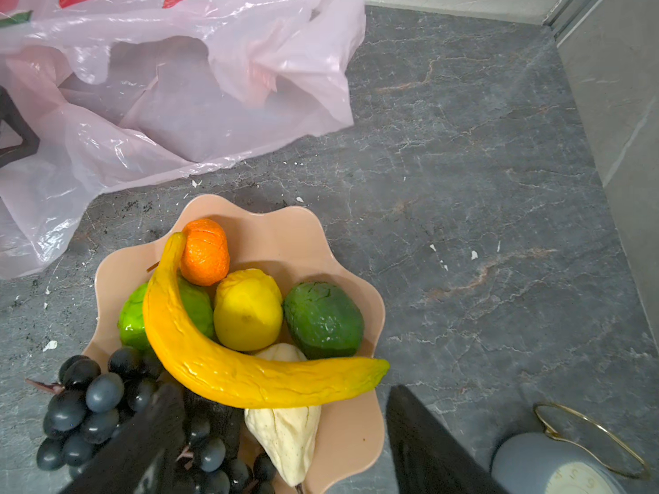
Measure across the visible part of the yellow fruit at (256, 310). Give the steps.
Physical size ≈ 5.5 cm
Edges: (214, 310), (281, 310)
Size in pixels = 281 - 214 = 67 px
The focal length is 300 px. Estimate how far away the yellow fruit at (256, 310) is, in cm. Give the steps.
Depth = focal length · physical size / size in pixels = 300 · 5.5 / 67 = 24.6 cm
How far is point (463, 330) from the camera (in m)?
0.313
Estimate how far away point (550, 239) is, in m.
0.355
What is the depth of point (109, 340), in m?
0.252
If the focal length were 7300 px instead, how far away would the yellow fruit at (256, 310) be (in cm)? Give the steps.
Depth = focal length · physical size / size in pixels = 7300 · 5.5 / 67 = 599.3 cm
